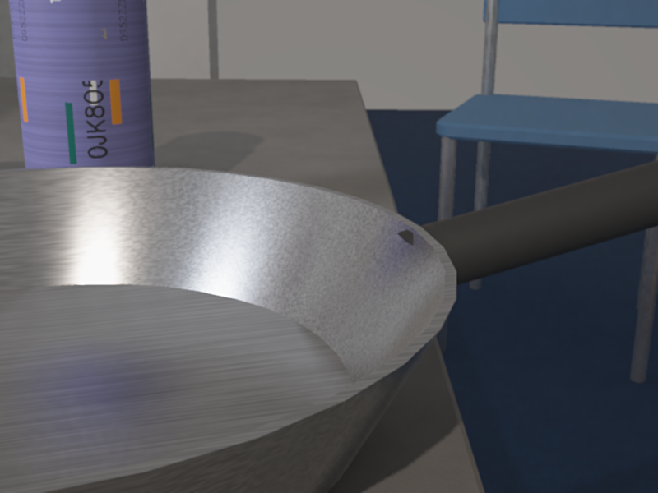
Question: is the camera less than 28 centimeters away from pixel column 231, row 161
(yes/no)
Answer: no

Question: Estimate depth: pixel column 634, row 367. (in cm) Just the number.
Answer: 165.9

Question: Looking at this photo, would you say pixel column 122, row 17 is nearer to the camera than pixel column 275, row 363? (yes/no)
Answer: no

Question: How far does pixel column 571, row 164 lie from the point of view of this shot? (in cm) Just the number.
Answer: 343.3

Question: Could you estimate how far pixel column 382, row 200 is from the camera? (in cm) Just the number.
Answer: 49.6

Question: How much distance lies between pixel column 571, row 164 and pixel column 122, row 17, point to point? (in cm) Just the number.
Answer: 321.0

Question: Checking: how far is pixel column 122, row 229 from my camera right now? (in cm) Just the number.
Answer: 35.4

